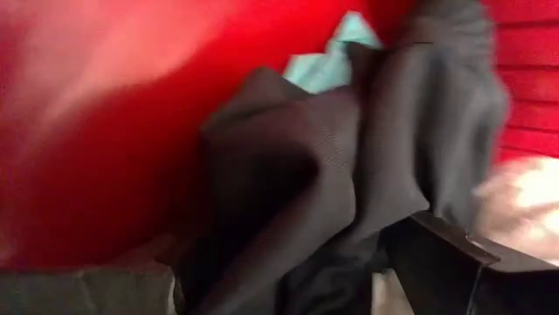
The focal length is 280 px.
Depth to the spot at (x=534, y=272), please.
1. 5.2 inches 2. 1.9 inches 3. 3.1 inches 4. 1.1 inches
2
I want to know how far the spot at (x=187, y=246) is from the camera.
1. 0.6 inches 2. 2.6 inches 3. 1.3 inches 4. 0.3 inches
2
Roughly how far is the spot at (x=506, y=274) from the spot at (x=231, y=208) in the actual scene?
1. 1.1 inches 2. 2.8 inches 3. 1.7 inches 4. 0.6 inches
2
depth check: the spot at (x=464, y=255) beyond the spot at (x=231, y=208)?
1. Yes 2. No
2
